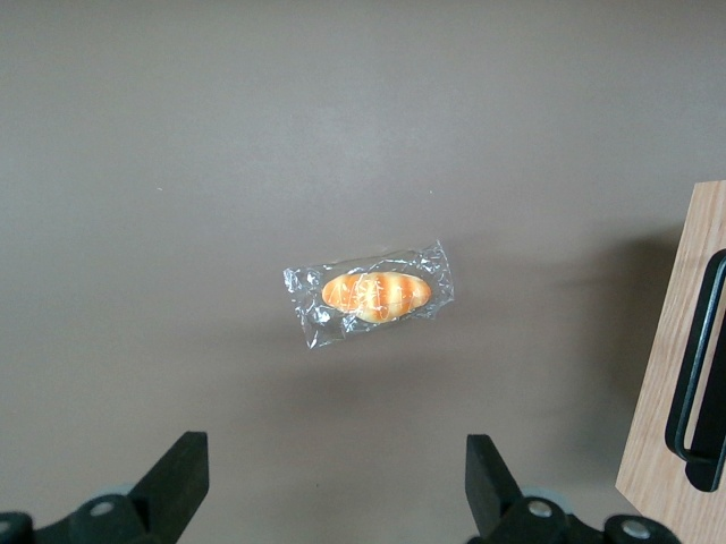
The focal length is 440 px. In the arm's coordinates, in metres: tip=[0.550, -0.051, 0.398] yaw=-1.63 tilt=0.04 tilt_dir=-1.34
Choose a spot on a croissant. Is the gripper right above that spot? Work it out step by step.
Croissant: pixel (379, 297)
Where the gripper would land: (343, 273)
Offset right in the image ≈ 0.042 m
Offset up in the image ≈ -0.028 m
Image right, in the arm's axes = (cos(yaw), sin(yaw)) = (cos(-1.63), sin(-1.63)) = (-0.059, -0.998)
Image up, in the arm's axes = (-sin(yaw), cos(yaw)) = (0.998, -0.059)
Move = offset right * image right + offset up * image up = 0.042 * (-0.059, -0.998) + (-0.028) * (0.998, -0.059) = (-0.030, -0.040) m
Goal = tip + move = (0.550, -0.051) + (-0.030, -0.040) = (0.520, -0.091) m
Length of the move = sqrt((-0.030)^2 + (-0.040)^2) = 0.050 m
Lined up (within 0.02 m)? 0.050 >= 0.02, so no
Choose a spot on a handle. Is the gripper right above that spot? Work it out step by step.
Handle: pixel (705, 458)
Where the gripper would land: (343, 273)
Offset right in the image ≈ 0.272 m
Offset up in the image ≈ -0.112 m
Image right, in the arm's axes = (cos(yaw), sin(yaw)) = (cos(-1.63), sin(-1.63)) = (-0.059, -0.998)
Image up, in the arm's axes = (-sin(yaw), cos(yaw)) = (0.998, -0.059)
Move = offset right * image right + offset up * image up = 0.272 * (-0.059, -0.998) + (-0.112) * (0.998, -0.059) = (-0.128, -0.265) m
Goal = tip + move = (0.550, -0.051) + (-0.128, -0.265) = (0.422, -0.316) m
Length of the move = sqrt((-0.128)^2 + (-0.265)^2) = 0.294 m
Lined up (within 0.02 m)? 0.294 >= 0.02, so no
